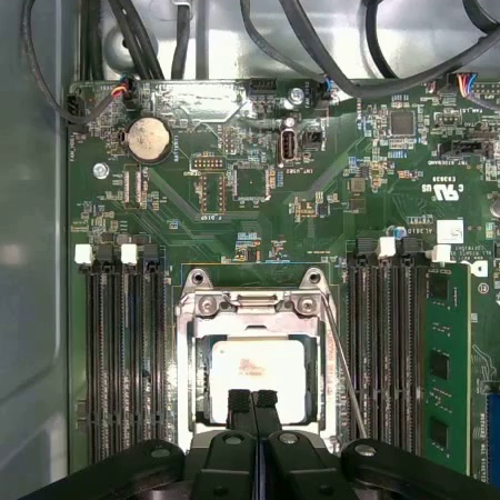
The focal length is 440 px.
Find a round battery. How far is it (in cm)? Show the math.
Position in the image: (145, 138)
Edge pixels: (135, 121), (161, 157)
Size in pixels = sqrt((161 - 135)**2 + (157 - 121)**2) = 44 px
Real size ~ 2.1 cm
Depth = focal length * real size / size in pixels = 440 * 2.1 / 44 = 21.0 cm
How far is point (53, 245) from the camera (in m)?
0.203
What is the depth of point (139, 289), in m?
0.209
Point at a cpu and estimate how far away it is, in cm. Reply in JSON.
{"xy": [259, 370], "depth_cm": 20.3}
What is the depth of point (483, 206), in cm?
21.3
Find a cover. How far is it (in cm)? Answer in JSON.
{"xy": [253, 310], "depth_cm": 20.5}
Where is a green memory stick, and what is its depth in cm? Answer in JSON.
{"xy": [448, 356], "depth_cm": 18.8}
